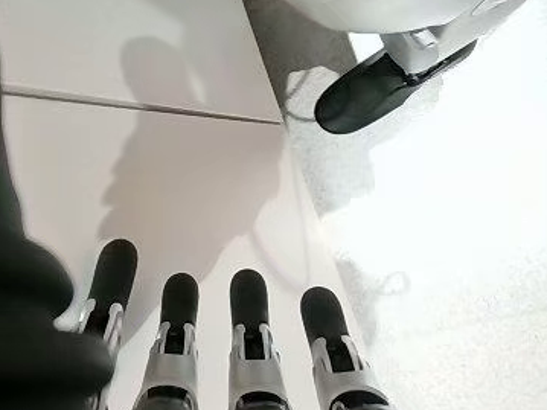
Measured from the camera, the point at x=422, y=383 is 65.2cm away.
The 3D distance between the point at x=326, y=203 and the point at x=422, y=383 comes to 25.6cm.
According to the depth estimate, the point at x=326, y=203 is 62.5cm from the camera.
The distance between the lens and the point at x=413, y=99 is 59.0cm.
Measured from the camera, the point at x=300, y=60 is 57.9cm away.
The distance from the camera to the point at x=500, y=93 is 58.0cm.
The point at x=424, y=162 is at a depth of 60.3cm.
